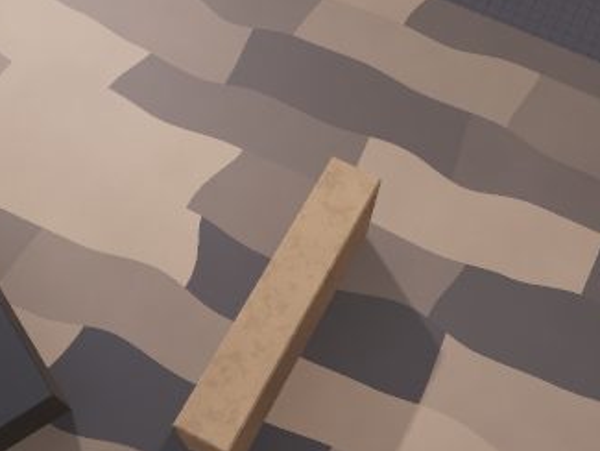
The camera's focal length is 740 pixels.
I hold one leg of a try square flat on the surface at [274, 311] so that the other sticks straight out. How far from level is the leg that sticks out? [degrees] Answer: 90
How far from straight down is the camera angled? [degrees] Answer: 26
